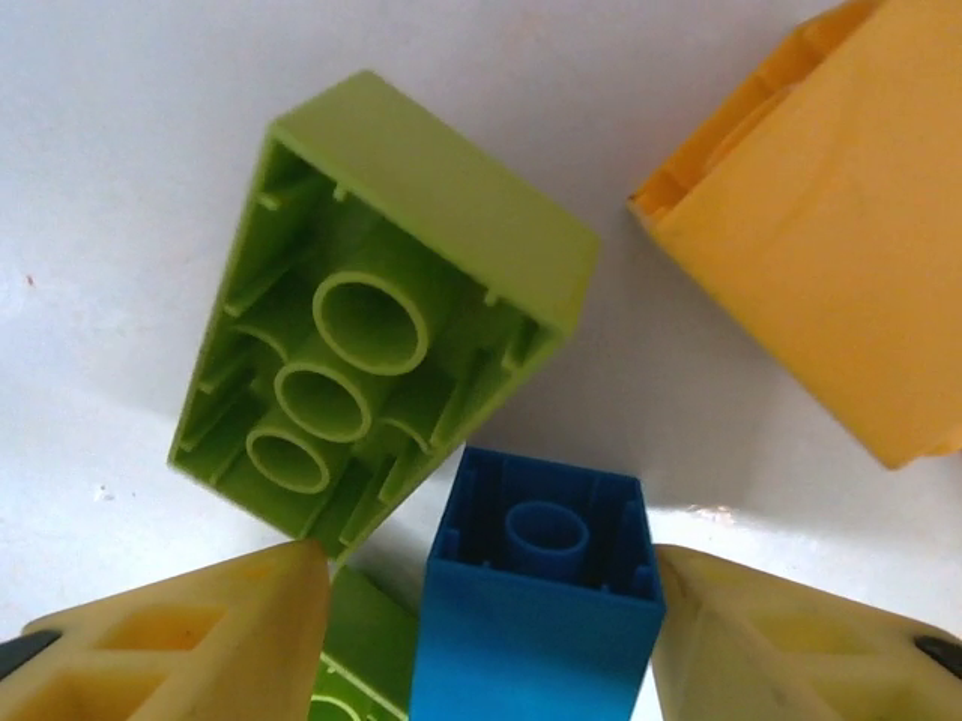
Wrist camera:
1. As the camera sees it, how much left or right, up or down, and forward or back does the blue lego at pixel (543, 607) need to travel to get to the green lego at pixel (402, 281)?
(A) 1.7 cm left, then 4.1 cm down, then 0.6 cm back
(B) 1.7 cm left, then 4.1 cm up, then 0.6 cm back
(B)
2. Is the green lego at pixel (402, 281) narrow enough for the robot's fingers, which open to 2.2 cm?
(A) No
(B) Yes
(A)
